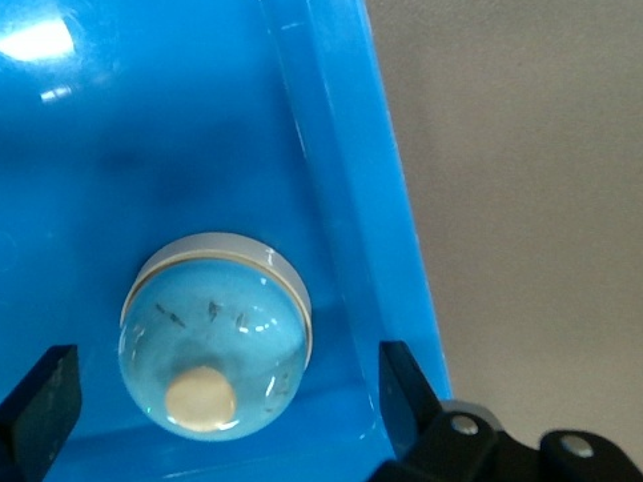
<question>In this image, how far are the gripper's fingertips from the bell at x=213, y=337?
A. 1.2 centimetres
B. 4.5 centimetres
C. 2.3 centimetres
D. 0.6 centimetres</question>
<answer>C</answer>
